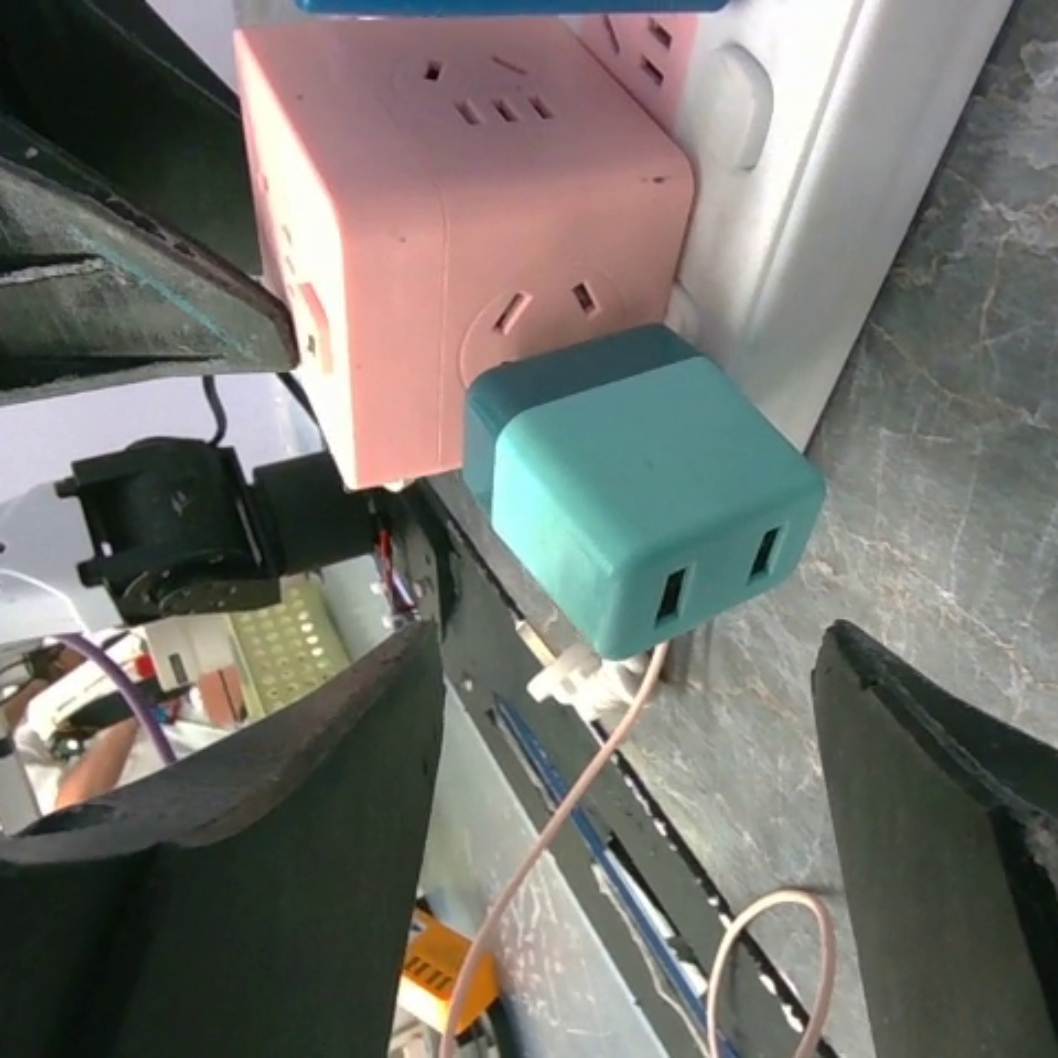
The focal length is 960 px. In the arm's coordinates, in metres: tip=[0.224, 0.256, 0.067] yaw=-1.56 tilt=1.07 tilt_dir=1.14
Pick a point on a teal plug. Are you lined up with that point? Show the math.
Teal plug: pixel (646, 490)
Where the gripper would land if it went straight down: (917, 538)
Error right in the picture ~ 0.001 m
Error up in the picture ~ 0.026 m
Picture right, in the arm's axes = (cos(yaw), sin(yaw)) = (cos(-1.56), sin(-1.56)) = (0.011, -1.000)
Picture up, in the arm's axes = (-sin(yaw), cos(yaw)) = (1.000, 0.011)
Move = error right * picture right + error up * picture up = 0.001 * (0.011, -1.000) + 0.026 * (1.000, 0.011) = (0.026, -0.001) m
Target = tip + move = (0.224, 0.256) + (0.026, -0.001) = (0.250, 0.255) m
Length of the move = sqrt(0.026**2 + (-0.001)**2) = 0.026 m
Lined up (within 0.02 m)? 0.026 >= 0.02, so no
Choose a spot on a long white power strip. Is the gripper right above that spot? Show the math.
Long white power strip: pixel (803, 89)
Where the gripper would land if it went straight down: (917, 538)
Error right in the picture ~ -0.003 m
Error up in the picture ~ 0.077 m
Picture right, in the arm's axes = (cos(yaw), sin(yaw)) = (cos(-1.56), sin(-1.56)) = (0.011, -1.000)
Picture up, in the arm's axes = (-sin(yaw), cos(yaw)) = (1.000, 0.011)
Move = error right * picture right + error up * picture up = -0.003 * (0.011, -1.000) + 0.077 * (1.000, 0.011) = (0.077, 0.004) m
Target = tip + move = (0.224, 0.256) + (0.077, 0.004) = (0.301, 0.260) m
Length of the move = sqrt(0.077**2 + 0.004**2) = 0.077 m
Lined up (within 0.02 m)? 0.077 >= 0.02, so no
